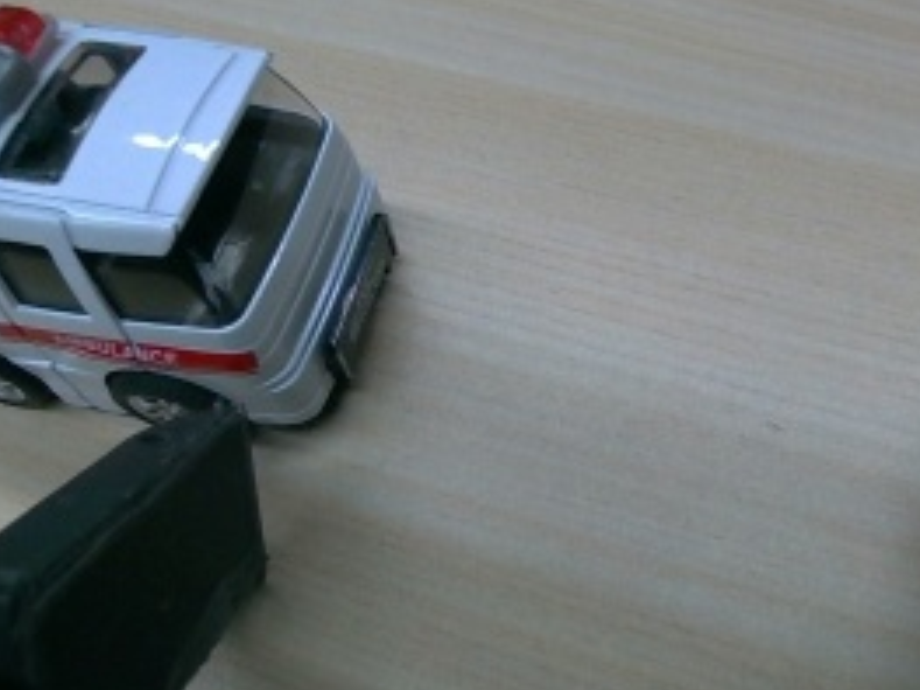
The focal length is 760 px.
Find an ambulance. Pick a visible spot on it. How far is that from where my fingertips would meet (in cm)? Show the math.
Where the fingertips would meet: pixel (618, 426), depth ≈ 11.2 cm
Ambulance: pixel (138, 250), depth ≈ 7.5 cm
Ahead = object depth - fingertip depth = 7.5 - 11.2 = -3.7 cm
Right of the fingertips ≈ -5.1 cm
Down from the fingertips ≈ -2.0 cm
Distance = sqrt(ahead^2 + right^2 + down^2) = sqrt((-3.7)^2 + (-5.1)^2 + (-2.0)^2) = 6.6 cm
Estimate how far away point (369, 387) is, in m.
0.109
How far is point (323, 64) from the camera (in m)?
0.140
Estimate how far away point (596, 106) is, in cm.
13.4
